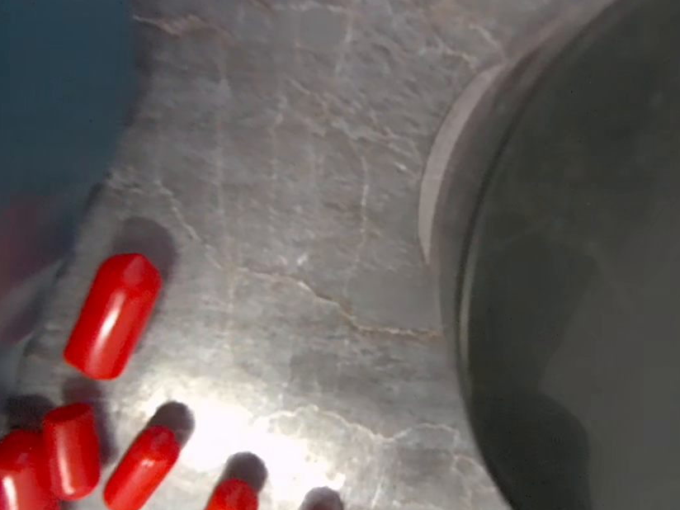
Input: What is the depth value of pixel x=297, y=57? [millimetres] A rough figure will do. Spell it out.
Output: one hundred five millimetres
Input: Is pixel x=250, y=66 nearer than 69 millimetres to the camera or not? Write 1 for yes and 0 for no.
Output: 0
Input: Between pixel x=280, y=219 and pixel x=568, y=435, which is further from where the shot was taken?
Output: pixel x=280, y=219
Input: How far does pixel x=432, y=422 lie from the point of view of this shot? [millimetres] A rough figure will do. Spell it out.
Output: one hundred eighteen millimetres
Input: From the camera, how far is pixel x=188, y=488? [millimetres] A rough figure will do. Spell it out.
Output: one hundred twenty-five millimetres
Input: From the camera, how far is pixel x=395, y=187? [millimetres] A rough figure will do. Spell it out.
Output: one hundred nine millimetres
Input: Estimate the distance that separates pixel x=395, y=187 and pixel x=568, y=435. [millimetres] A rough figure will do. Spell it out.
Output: sixty-three millimetres
